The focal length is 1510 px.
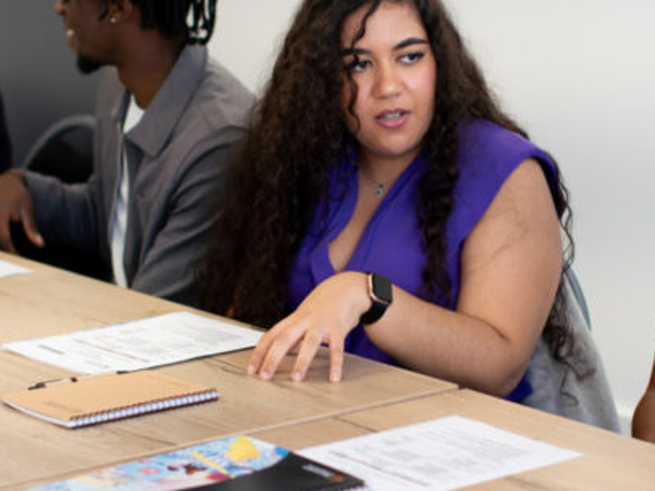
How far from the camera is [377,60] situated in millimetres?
2269

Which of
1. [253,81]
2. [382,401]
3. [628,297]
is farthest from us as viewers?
[253,81]

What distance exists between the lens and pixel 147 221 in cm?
284

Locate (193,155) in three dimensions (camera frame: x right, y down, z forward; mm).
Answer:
(-243, -165, 2774)

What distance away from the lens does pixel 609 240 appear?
381cm

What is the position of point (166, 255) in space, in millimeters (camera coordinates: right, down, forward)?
(-291, 17, 2762)

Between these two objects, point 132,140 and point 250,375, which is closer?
point 250,375

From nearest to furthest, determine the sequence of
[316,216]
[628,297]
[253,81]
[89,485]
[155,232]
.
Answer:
1. [89,485]
2. [316,216]
3. [155,232]
4. [628,297]
5. [253,81]

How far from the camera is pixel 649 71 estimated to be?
3.62 metres

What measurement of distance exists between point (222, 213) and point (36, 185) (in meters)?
0.80

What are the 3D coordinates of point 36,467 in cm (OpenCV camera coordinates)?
(-31, 23, 162)

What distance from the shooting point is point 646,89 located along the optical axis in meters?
3.64

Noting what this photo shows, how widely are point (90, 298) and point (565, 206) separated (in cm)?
77

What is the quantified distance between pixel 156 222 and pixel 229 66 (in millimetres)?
2037

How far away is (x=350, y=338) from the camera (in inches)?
89.5

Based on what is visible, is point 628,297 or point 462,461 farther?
point 628,297

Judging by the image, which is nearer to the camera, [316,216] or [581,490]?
[581,490]

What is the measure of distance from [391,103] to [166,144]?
719 millimetres

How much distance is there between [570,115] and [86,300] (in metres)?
1.76

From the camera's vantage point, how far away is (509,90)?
13.0 feet

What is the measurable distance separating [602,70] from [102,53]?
1.33 m

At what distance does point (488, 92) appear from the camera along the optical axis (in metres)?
2.39

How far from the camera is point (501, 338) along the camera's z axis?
2095 millimetres
